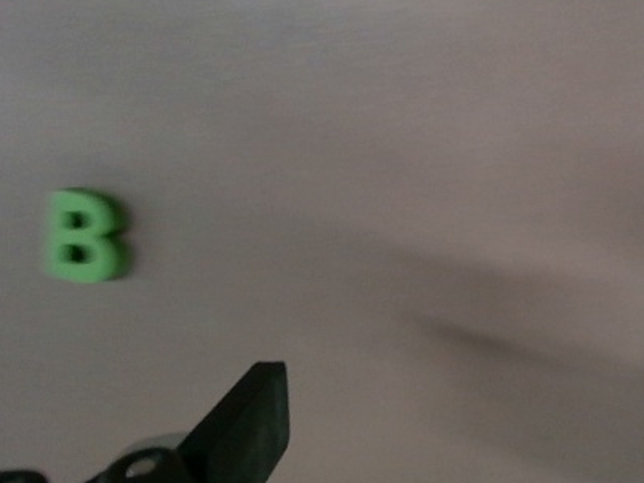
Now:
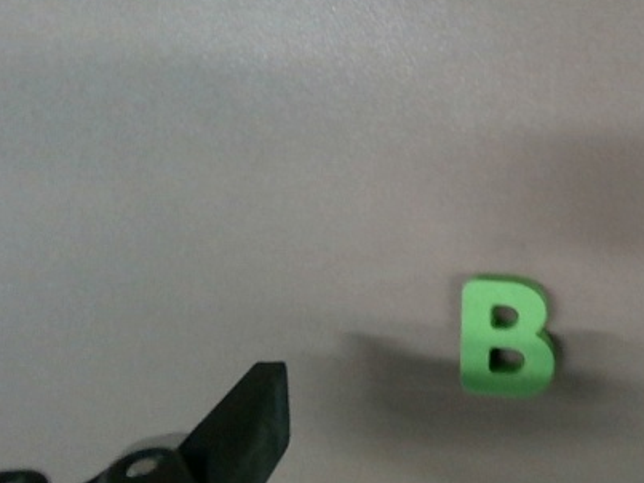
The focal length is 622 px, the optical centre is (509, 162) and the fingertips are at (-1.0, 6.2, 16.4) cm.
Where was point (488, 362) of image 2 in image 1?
[64, 253]
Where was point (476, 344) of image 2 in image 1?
[55, 238]
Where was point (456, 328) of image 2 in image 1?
[38, 223]
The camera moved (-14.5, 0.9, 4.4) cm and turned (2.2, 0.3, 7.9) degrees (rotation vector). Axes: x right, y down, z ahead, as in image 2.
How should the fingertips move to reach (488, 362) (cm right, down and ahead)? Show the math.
Same point in image 1: (64, 253)
Lens distortion: small
With the camera's turn undone = (64, 253) rotated by (-2.2, -0.3, -7.9) degrees = (74, 339)
Shift in x = 74 − 488 = -414 px
Pixels from centre = 74 − 509 = -435 px
Depth = (focal length × move right − pixels from centre × move ahead) / shift = (622 × (-14.5) − (-435) × 4.4) / (-414) = (-9019 − (-1914)) / (-414) = -7105 / (-414) = 17.2 cm
Right of the camera = (x − centre x) × depth / focal length = (488 − 509) × 17.2 / 622 = -0.6 cm
Down from the camera = (y − centre y) × depth / focal length = (362 − 162) × 17.2 / 622 = 5.5 cm
From the fingertips = (right, down, depth) − fingertips = (-0.6, 5.5, 17.2) − (-1.0, 6.2, 16.4) = (0.4, -0.7, 0.8) cm
Between the fingers? maybe
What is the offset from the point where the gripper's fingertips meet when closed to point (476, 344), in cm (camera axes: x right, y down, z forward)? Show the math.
Same point in image 1: (55, 238)
Lens distortion: small
With the camera's turn undone = (55, 238) rotated by (-2.2, -0.3, -7.9) degrees = (63, 325)
Shift in x = 63 − 476 = -413 px
Pixels from centre = 63 − 509 = -446 px
Depth = (focal length × move right − pixels from centre × move ahead) / shift = (622 × (-14.5) − (-446) × 4.4) / (-413) = (-9019 − (-1962.4)) / (-413) = -7056.6 / (-413) = 17.1 cm
Right of the camera = (x − centre x) × depth / focal length = (476 − 509) × 17.1 / 622 = -0.9 cm
Down from the camera = (y − centre y) × depth / focal length = (344 − 162) × 17.1 / 622 = 5.0 cm
From the fingertips = (right, down, depth) − fingertips = (-0.9, 5.0, 17.1) − (-1.0, 6.2, 16.4) = (0.1, -1.2, 0.7) cm
Between the fingers? maybe
